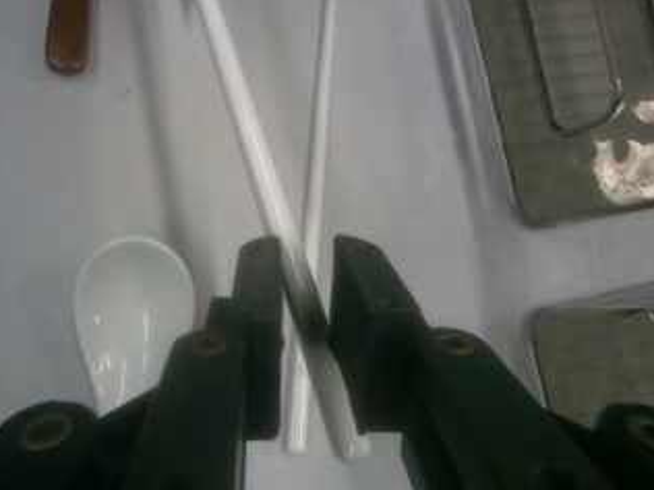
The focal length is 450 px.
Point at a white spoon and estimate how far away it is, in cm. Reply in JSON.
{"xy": [133, 288], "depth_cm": 16.3}
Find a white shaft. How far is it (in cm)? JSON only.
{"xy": [299, 402], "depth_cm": 18.3}
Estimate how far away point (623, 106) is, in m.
0.149
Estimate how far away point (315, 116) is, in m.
0.197
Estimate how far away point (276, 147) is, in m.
0.193
